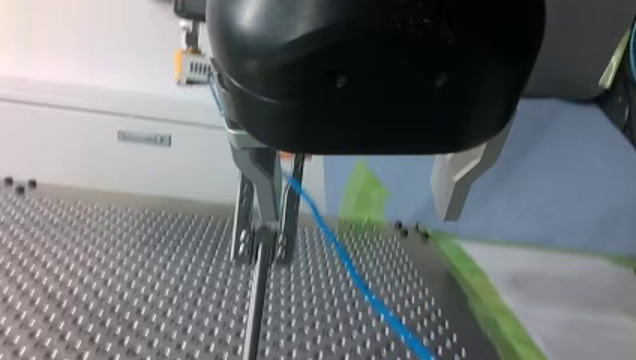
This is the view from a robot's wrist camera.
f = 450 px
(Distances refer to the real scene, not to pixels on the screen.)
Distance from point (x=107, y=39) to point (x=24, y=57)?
I'd say 22.5 centimeters.
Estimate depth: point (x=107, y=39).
Somewhere near 121.0 centimeters.
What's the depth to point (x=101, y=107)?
Close to 104.0 centimeters.
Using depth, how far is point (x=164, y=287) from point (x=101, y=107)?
Roughly 78.6 centimeters.
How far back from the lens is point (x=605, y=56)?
Point (x=605, y=56) sits about 102.9 centimeters away.
